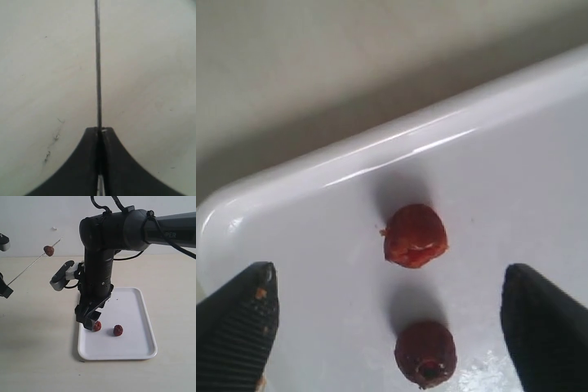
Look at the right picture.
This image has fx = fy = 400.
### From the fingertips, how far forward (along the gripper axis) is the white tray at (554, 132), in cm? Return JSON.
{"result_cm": 6.5}

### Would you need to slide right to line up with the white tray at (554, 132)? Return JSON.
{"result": true}

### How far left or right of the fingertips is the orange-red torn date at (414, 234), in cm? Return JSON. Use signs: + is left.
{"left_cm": -1.1}

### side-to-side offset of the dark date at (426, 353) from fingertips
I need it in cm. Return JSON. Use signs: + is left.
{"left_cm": -1.7}

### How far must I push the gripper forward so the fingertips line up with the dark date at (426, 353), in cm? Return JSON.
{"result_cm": 3.9}

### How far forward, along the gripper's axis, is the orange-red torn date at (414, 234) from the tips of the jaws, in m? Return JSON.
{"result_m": 0.042}

